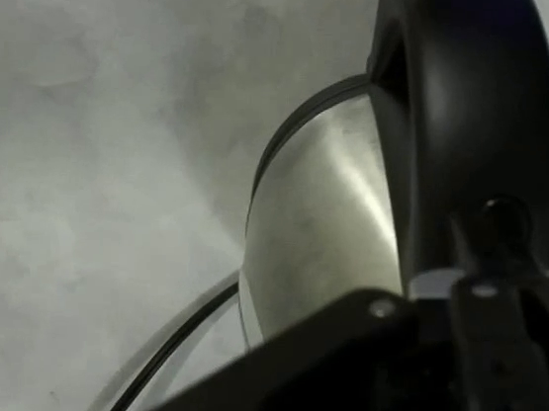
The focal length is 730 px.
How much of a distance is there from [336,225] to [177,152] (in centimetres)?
17.8

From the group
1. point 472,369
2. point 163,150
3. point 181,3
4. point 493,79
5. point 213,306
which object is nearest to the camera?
point 472,369

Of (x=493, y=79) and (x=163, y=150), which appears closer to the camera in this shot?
(x=493, y=79)

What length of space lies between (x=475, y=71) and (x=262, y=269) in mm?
123

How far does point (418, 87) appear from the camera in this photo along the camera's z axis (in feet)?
0.588

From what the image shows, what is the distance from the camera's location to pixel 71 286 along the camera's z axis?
0.435 m

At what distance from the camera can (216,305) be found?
43.3 cm

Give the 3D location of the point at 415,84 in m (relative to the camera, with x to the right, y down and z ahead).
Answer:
(0.036, -0.031, 0.180)

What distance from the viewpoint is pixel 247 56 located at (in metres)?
0.382

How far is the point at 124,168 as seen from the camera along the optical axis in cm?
40.8

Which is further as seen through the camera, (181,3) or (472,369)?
(181,3)

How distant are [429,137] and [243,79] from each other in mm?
224

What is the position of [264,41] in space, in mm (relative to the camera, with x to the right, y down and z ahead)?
(-5, -86, 379)

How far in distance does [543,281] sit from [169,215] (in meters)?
0.308

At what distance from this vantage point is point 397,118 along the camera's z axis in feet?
0.789

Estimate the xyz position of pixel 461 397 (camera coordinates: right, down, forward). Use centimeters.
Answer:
(2.4, 2.5, 9.2)

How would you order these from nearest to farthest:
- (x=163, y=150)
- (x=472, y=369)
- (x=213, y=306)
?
(x=472, y=369) < (x=163, y=150) < (x=213, y=306)

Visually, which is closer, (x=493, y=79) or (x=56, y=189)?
(x=493, y=79)

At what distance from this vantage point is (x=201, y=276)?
429 millimetres

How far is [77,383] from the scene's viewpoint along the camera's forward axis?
1.503 feet

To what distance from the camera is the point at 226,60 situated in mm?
384

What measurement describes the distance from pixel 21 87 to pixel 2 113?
0.059 ft

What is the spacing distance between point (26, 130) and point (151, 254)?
0.094 meters
